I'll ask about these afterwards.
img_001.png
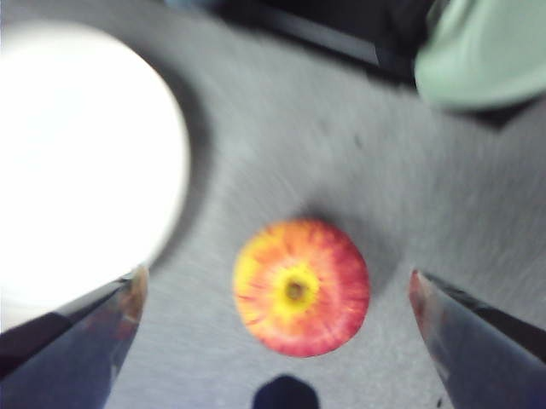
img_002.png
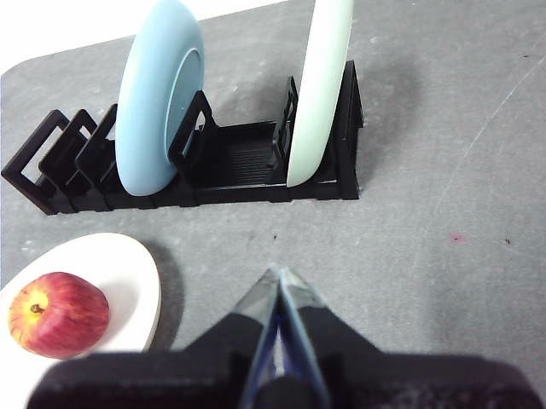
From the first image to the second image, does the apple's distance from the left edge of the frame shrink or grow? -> shrink
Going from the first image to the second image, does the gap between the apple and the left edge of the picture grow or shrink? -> shrink
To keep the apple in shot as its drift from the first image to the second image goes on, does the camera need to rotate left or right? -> left
